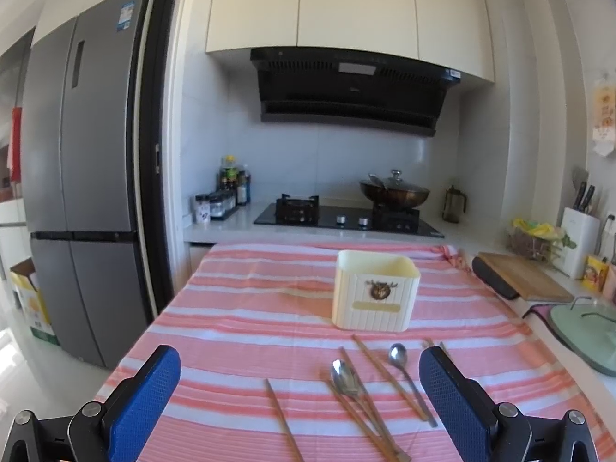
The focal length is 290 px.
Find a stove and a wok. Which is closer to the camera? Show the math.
Stove: at (286, 212), depth ≈ 117.2 cm
Wok: at (399, 195), depth ≈ 106.3 cm
Compare the depths: 106.3 < 117.2
Answer: wok
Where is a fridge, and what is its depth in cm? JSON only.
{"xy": [111, 308], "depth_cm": 108.0}
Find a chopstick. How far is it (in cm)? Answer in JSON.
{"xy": [294, 446], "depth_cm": 30.8}
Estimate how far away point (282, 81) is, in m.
1.096
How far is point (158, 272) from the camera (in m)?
0.975
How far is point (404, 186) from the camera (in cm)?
108.5
